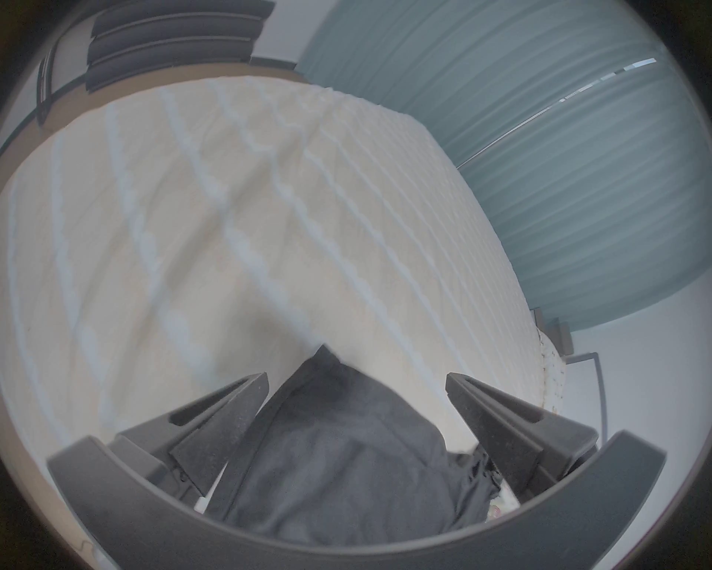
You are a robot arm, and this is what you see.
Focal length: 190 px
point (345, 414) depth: 14 centimetres
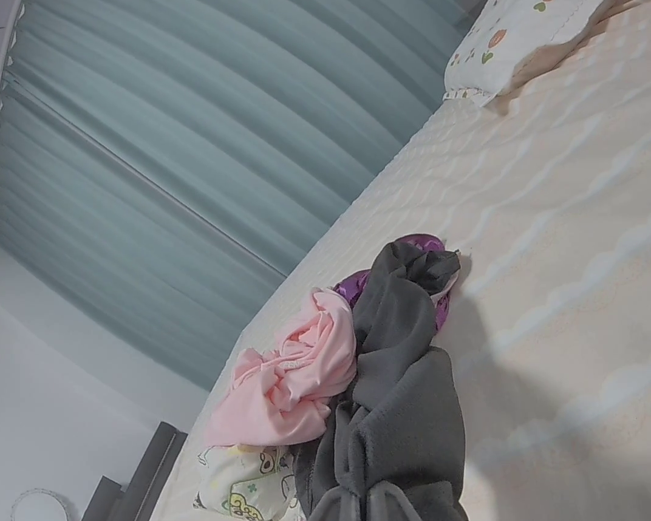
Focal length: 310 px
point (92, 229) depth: 201 centimetres
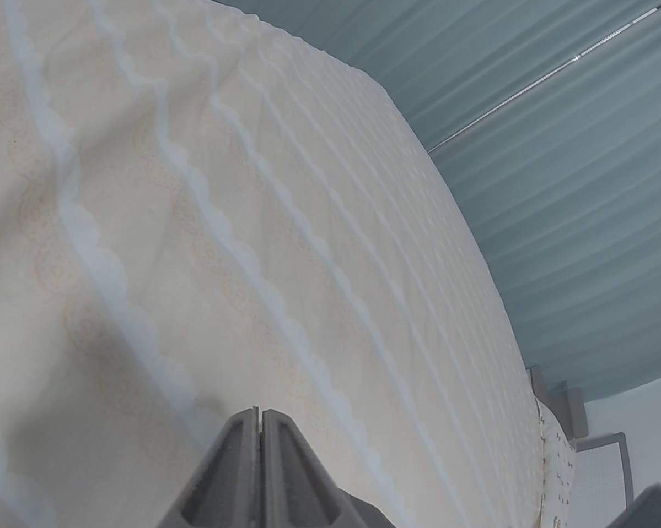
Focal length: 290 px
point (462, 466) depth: 31 centimetres
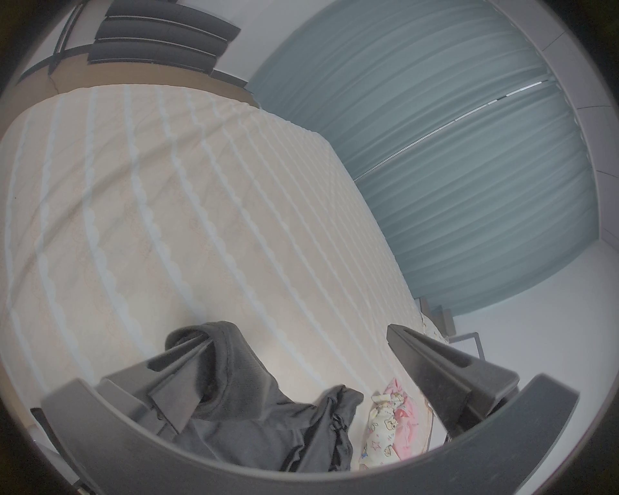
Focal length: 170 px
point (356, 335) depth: 40 centimetres
